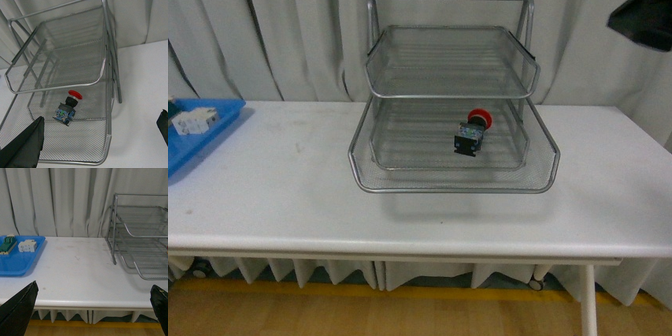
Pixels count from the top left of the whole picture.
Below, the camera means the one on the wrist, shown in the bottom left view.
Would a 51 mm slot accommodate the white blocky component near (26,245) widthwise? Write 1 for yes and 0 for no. 0
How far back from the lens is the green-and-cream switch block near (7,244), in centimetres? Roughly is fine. 66 cm.
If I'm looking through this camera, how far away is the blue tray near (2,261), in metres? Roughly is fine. 0.59 m.
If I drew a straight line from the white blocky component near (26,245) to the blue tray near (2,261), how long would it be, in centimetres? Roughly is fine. 12 cm.
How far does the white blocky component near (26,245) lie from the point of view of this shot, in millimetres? 645 mm.
